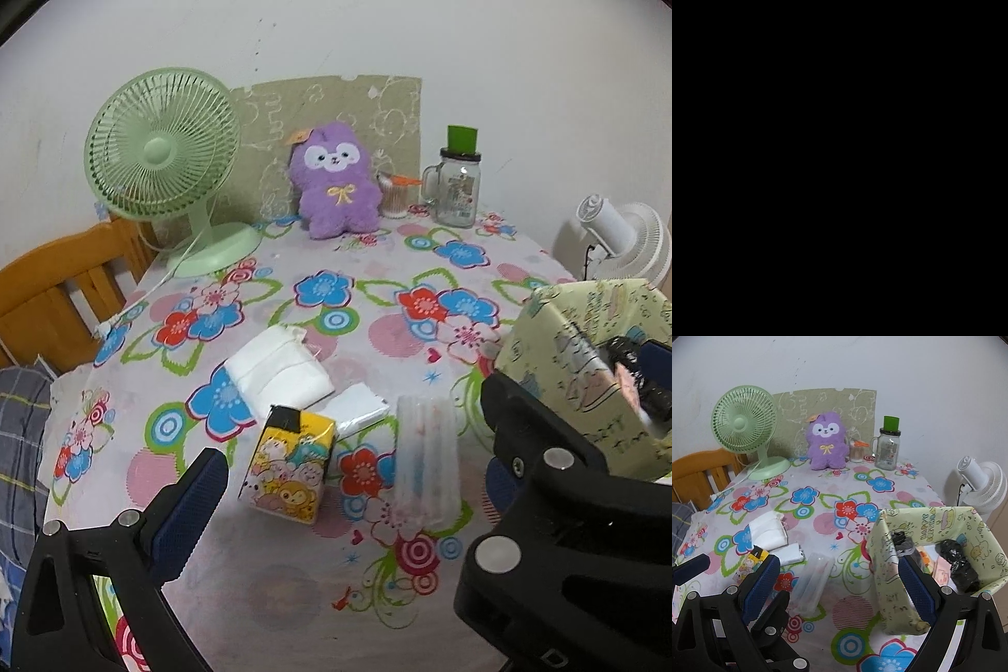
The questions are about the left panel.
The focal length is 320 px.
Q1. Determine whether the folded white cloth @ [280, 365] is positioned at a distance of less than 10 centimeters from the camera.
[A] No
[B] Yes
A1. [A] No

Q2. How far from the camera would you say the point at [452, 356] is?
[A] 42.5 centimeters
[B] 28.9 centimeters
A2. [B] 28.9 centimeters

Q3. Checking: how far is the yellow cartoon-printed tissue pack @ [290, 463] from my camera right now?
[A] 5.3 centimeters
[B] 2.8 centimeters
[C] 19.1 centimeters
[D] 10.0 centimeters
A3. [C] 19.1 centimeters

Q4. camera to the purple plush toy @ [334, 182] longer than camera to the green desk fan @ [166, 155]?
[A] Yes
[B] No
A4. [A] Yes

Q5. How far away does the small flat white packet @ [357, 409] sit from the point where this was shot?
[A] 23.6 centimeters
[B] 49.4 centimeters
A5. [A] 23.6 centimeters

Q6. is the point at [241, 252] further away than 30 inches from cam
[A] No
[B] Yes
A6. [A] No

